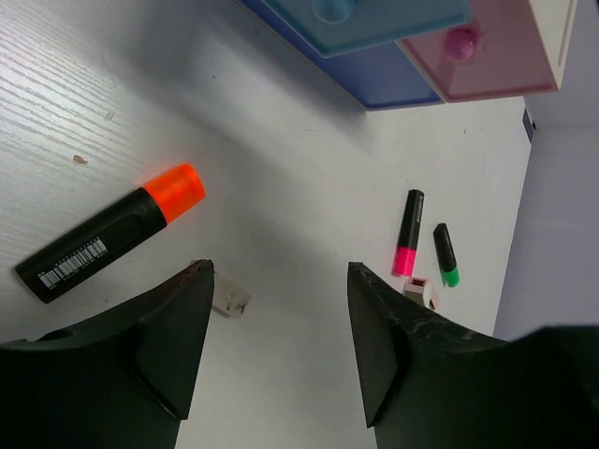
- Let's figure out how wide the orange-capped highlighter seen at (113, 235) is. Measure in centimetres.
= 2.6
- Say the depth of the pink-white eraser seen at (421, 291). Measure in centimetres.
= 45.2
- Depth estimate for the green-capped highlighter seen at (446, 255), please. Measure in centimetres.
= 52.8
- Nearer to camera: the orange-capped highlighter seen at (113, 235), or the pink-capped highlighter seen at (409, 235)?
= orange-capped highlighter
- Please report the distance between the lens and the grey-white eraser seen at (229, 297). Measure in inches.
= 10.3
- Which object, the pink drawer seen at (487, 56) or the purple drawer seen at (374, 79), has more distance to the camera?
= purple drawer
